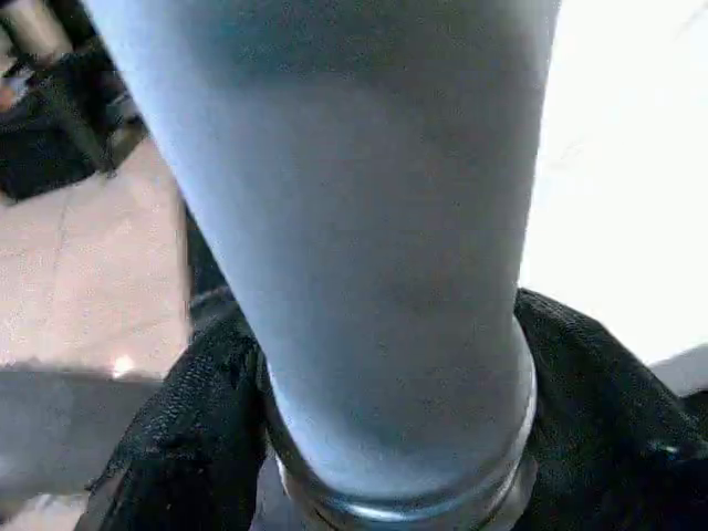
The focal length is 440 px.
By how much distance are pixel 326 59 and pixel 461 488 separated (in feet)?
0.23

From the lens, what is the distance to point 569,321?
7.7cm

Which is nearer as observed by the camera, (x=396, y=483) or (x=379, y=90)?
(x=379, y=90)

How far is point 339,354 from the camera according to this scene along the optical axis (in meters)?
0.06

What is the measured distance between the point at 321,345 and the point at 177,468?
26mm

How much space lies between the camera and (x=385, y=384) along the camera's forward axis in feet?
0.20

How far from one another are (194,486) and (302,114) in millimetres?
51

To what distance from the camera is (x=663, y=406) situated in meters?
0.06

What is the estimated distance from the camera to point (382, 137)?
0.04m

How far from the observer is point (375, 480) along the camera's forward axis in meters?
0.07

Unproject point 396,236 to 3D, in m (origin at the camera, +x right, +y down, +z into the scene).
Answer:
(0.005, -0.004, 0.048)

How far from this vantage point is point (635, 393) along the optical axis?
0.207ft

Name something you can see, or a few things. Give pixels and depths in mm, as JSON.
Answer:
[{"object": "leg", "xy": [365, 221], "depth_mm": 47}]

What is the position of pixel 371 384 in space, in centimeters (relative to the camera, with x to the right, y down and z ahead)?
(0.2, 1.7, 6.2)

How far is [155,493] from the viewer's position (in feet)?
0.18

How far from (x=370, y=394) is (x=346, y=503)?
1.14 inches

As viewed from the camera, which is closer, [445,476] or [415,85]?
[415,85]
